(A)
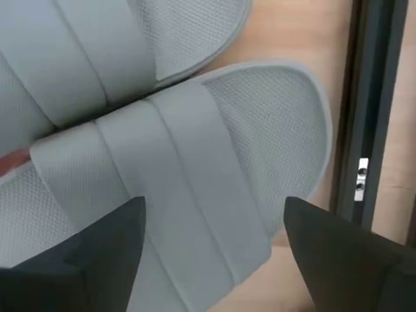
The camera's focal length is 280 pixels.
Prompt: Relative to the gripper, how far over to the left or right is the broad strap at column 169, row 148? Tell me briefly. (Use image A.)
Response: About 0.02 m to the left.

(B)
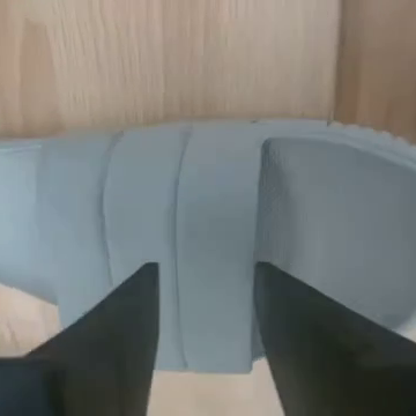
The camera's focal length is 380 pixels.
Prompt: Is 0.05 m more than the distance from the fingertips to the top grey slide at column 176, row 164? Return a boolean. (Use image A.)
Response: True

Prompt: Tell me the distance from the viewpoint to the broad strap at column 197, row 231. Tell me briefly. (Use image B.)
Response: 0.13 m.

